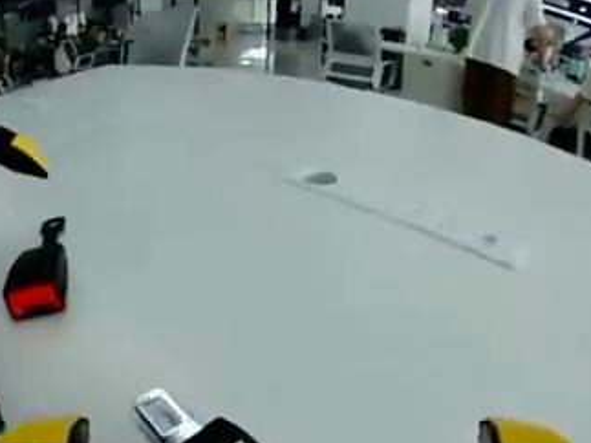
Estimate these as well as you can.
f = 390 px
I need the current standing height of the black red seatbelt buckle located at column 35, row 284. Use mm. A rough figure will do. Around 30 mm
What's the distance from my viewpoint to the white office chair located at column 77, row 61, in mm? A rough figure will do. Around 4821 mm
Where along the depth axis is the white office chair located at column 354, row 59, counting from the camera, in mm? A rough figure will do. Around 2722 mm
